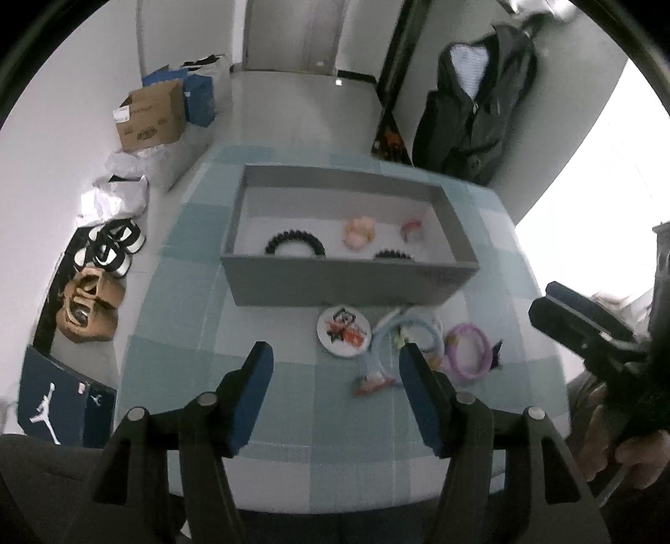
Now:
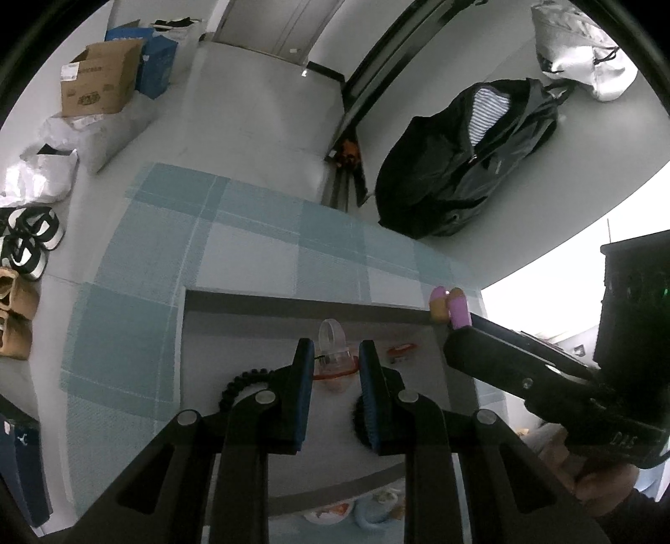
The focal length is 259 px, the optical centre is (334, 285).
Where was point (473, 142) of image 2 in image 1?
[470, 93]
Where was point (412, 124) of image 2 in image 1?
[428, 98]
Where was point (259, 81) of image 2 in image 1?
[298, 97]
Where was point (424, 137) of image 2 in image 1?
[433, 102]
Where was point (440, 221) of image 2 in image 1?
[468, 168]
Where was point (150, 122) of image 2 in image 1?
[209, 145]
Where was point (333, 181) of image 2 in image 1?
hidden
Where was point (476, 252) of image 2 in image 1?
[508, 191]
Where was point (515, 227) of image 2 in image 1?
[533, 157]
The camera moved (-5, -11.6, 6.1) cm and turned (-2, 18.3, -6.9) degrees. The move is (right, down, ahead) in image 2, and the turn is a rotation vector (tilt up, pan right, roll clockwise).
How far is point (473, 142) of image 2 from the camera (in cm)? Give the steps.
In image 1: (470, 93)
Lens distortion: too large to triangulate
Estimated depth: about 36.1 cm
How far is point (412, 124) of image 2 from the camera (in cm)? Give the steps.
In image 1: (428, 98)
Lens distortion: too large to triangulate
Estimated depth: about 51.3 cm
